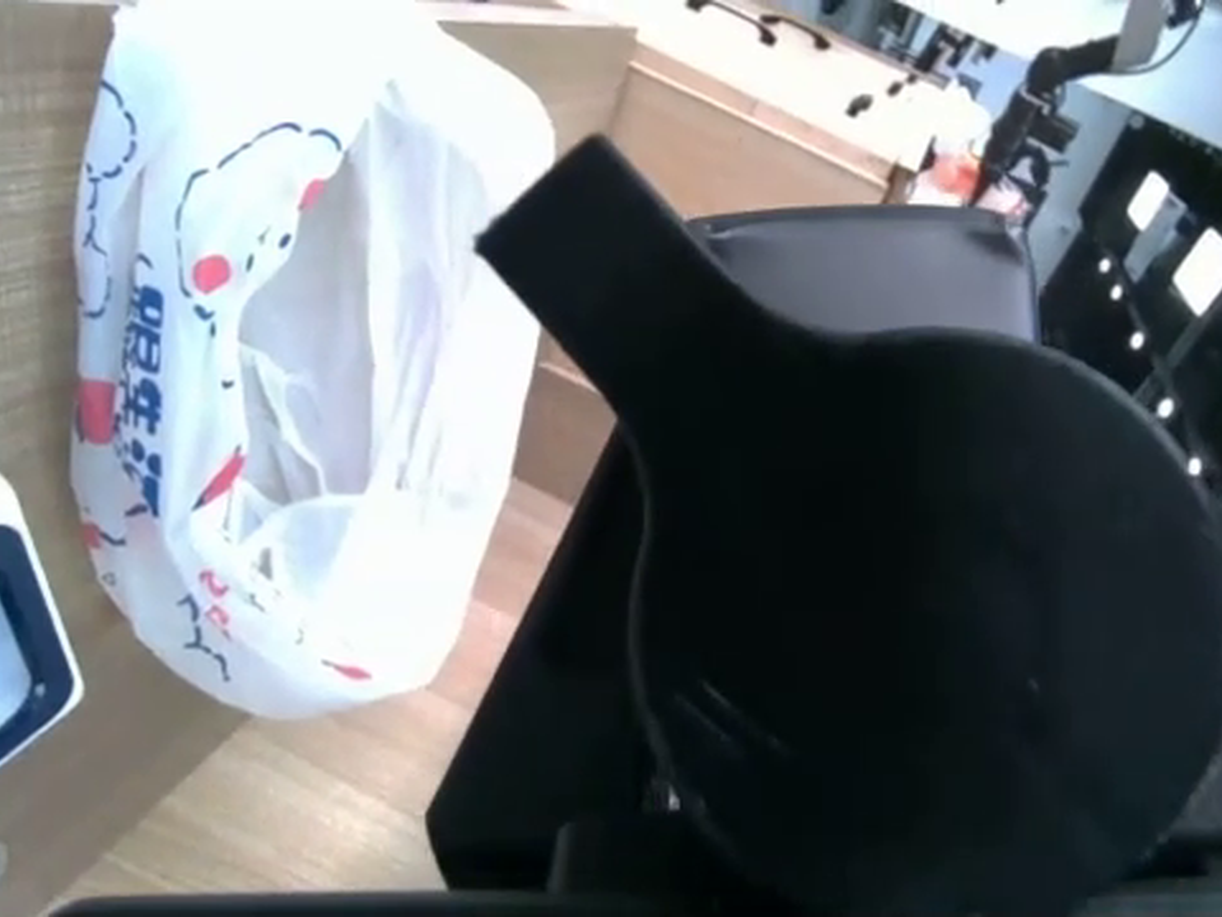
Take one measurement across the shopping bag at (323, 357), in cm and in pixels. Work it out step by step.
Actual span ≈ 21.4 cm
Opposite edges: (77, 337), (532, 375)
Apparent span = sqrt((532 - 77)^2 + (375 - 337)^2) = 457 px
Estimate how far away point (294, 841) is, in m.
0.54
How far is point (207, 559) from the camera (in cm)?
32.7
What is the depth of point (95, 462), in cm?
32.2
